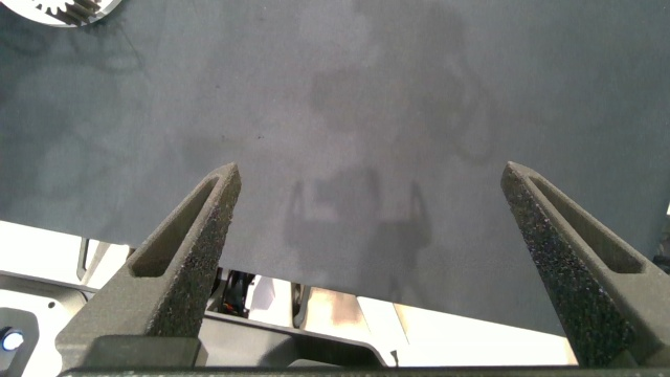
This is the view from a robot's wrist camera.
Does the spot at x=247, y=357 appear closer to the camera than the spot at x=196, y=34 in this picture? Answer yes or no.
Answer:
no
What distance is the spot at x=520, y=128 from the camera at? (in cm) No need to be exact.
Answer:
around 30 cm
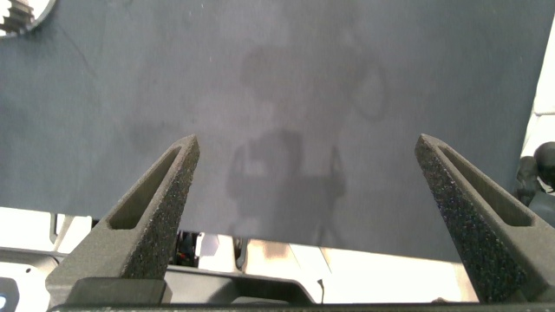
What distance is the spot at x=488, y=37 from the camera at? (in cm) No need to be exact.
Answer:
around 31 cm
